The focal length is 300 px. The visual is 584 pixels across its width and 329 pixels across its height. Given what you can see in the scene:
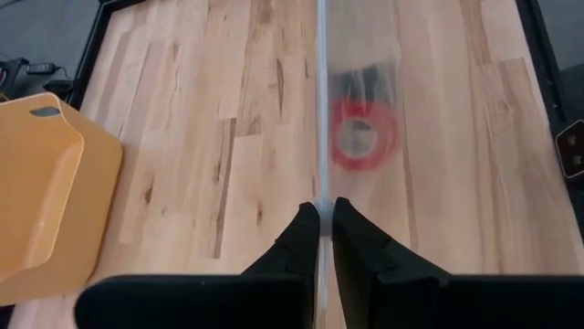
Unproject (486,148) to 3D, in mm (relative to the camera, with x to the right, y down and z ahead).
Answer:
(203, -20, 308)

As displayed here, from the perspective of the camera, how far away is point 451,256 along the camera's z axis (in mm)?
286

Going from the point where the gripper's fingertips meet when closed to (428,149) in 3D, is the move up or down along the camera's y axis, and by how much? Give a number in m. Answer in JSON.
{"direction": "up", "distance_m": 0.039}

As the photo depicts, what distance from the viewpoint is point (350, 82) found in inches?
15.12

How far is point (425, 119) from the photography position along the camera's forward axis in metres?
0.34

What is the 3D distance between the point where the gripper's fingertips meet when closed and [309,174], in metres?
0.26

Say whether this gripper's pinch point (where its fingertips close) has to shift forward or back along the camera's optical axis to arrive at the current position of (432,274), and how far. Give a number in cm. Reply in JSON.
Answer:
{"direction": "back", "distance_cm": 5.2}

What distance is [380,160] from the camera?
0.34 meters

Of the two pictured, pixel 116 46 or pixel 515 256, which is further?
pixel 116 46

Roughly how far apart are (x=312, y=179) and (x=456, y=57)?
228 millimetres

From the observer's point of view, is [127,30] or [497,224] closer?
[497,224]

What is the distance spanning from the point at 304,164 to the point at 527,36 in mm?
296

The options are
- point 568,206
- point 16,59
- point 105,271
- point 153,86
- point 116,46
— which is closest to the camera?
point 568,206

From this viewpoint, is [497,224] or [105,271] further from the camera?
[105,271]

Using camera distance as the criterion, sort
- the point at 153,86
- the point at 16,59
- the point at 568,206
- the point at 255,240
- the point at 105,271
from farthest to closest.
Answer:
the point at 16,59 > the point at 153,86 > the point at 105,271 > the point at 255,240 > the point at 568,206

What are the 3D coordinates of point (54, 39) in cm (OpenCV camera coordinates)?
(-204.1, -108.4, 248.6)

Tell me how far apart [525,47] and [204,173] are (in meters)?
0.42

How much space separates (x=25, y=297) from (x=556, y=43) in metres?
0.67

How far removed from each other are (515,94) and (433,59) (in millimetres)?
97

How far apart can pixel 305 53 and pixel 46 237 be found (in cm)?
50.9

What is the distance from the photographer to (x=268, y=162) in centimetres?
39.1

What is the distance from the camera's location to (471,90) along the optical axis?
33.4 centimetres

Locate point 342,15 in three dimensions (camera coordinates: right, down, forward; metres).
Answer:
(0.071, -0.222, 0.432)

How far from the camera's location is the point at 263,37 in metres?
0.47

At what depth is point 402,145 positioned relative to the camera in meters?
0.34

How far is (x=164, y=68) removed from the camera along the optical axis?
53.0cm

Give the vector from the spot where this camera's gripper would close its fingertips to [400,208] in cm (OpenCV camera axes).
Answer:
(10.4, 2.5, 20.7)
